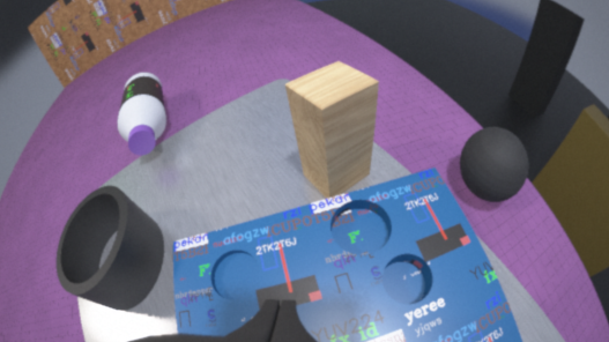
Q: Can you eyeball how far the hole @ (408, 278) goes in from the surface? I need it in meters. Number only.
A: 0.015
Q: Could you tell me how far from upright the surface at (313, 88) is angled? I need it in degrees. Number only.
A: 90
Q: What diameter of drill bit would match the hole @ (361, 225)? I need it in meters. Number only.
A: 0.038
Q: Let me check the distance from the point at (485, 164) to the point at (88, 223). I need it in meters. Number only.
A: 0.317
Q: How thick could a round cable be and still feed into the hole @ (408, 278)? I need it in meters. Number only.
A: 0.030
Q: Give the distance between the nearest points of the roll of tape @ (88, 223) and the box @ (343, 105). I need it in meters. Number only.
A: 0.129
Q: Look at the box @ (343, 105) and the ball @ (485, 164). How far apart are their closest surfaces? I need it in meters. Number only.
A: 0.069
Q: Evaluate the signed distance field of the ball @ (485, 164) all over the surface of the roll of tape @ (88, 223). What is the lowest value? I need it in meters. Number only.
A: 0.236
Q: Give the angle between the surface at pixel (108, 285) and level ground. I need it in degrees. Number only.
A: 90
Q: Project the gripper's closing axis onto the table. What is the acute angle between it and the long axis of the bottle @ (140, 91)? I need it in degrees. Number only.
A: 61
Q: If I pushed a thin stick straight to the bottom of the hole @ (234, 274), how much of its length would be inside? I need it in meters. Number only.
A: 0.005
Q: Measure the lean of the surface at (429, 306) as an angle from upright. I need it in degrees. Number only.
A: 90
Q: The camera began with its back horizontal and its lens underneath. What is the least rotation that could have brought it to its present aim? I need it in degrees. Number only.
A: 40
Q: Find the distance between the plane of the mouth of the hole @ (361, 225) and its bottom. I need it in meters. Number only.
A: 0.012
